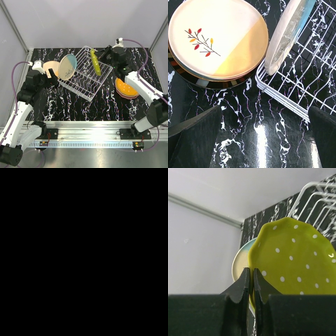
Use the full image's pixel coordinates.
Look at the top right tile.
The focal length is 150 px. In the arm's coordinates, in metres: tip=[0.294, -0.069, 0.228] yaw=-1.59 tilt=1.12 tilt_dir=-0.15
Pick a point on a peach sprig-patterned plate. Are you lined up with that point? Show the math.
Peach sprig-patterned plate: pixel (217, 35)
Going straight down, the gripper lands at: (244, 119)
Offset right in the image ≈ -0.071 m
Offset up in the image ≈ 0.176 m
Image right, in the arm's axes = (cos(yaw), sin(yaw)) = (cos(-1.59), sin(-1.59)) = (-0.019, -1.000)
Image up, in the arm's axes = (-sin(yaw), cos(yaw)) = (1.000, -0.019)
Move = offset right × image right + offset up × image up = -0.071 × (-0.019, -1.000) + 0.176 × (1.000, -0.019) = (0.177, 0.068) m
New position = tip + move = (0.294, -0.069) + (0.177, 0.068) = (0.471, -0.001) m
Distance to move = √(0.177² + 0.068²) = 0.190 m
Lined up (within 0.02 m)? 0.190 ≥ 0.02, so no
